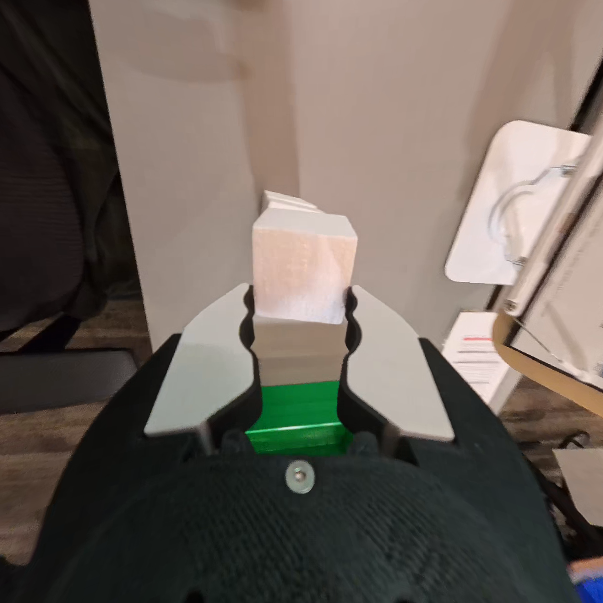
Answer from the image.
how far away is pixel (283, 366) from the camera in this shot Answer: 45.8 cm
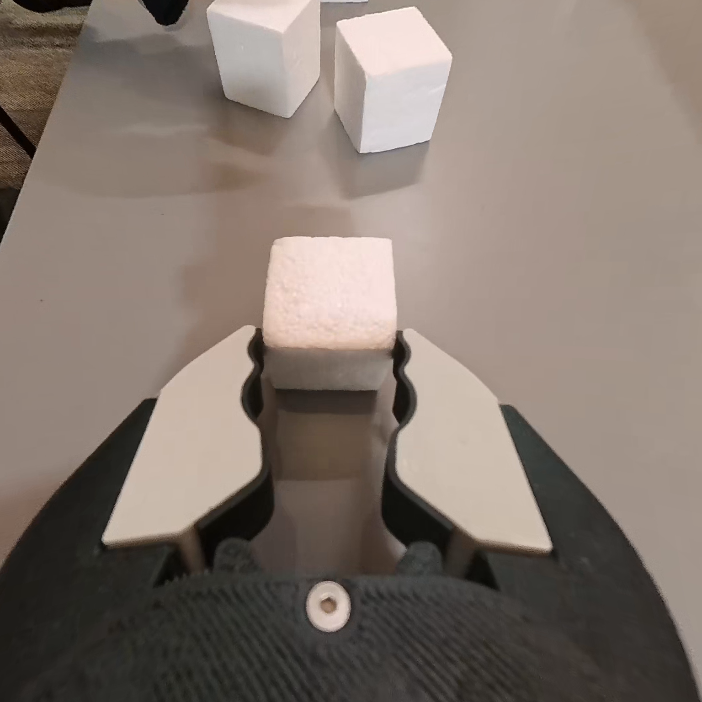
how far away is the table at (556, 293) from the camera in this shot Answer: 20.1 cm
